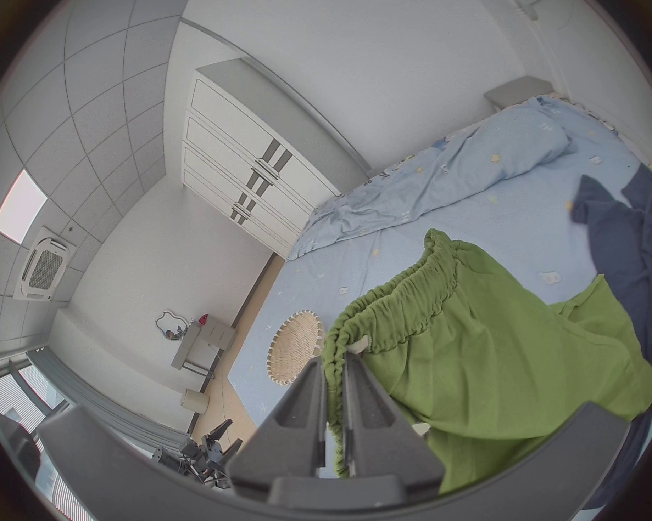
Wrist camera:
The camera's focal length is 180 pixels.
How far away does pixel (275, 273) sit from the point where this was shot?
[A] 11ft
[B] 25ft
A
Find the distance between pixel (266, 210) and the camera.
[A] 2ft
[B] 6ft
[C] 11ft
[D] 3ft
B
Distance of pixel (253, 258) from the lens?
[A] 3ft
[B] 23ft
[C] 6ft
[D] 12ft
D
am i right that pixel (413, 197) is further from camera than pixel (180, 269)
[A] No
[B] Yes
A
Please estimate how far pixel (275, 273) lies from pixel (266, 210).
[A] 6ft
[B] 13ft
A
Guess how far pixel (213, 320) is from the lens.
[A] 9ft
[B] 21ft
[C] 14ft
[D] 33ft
A
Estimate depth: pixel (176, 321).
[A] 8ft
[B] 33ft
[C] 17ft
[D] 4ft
A
